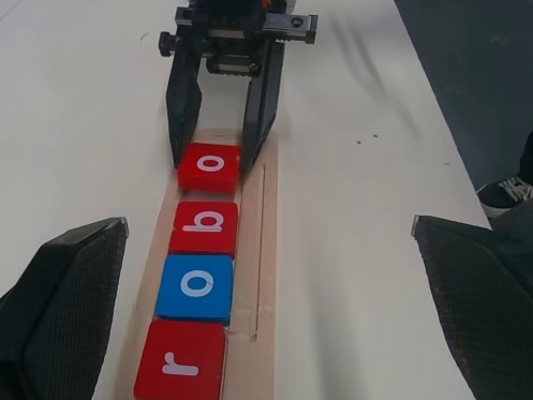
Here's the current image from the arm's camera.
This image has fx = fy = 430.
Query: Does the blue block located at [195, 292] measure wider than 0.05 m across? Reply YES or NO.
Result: NO
